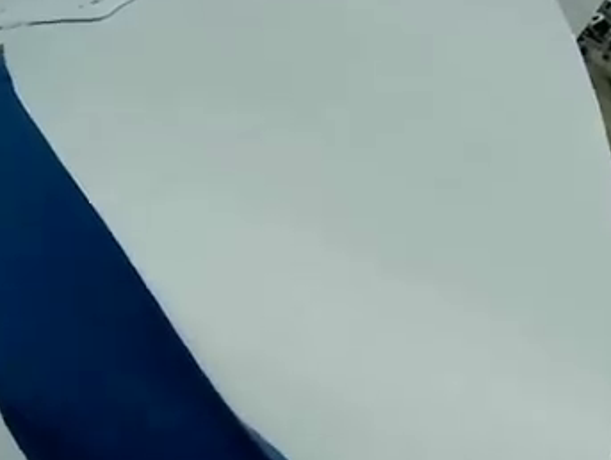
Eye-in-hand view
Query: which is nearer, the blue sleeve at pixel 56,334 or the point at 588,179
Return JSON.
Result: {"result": "blue sleeve at pixel 56,334"}
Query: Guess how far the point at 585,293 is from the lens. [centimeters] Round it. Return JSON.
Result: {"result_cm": 17}
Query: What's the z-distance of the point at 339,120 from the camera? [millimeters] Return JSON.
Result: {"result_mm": 201}
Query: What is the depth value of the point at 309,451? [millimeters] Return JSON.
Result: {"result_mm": 116}
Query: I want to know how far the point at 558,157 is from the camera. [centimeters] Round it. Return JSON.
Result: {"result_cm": 22}
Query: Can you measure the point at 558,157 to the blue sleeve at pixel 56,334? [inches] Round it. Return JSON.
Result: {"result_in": 12}
